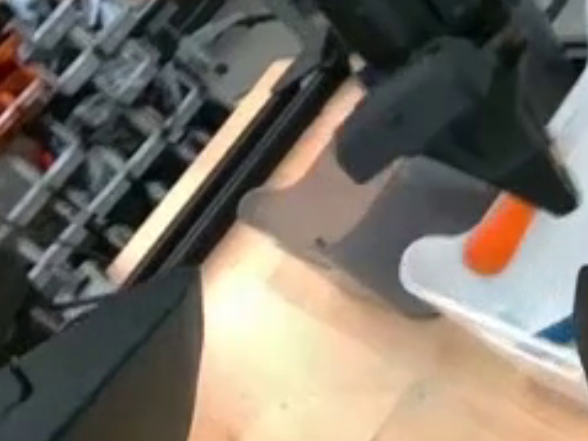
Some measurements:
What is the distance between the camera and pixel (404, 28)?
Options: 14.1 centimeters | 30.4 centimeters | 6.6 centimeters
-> 30.4 centimeters
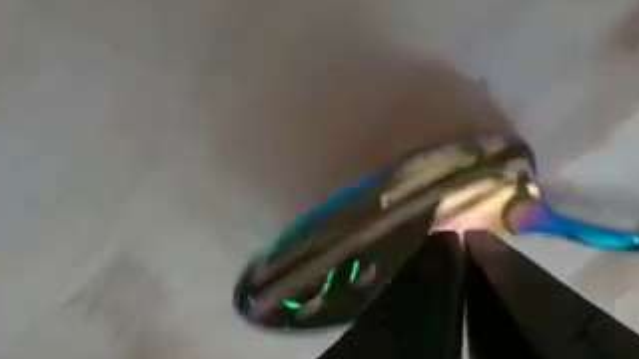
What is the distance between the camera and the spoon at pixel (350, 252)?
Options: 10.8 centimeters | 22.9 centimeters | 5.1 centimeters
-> 10.8 centimeters
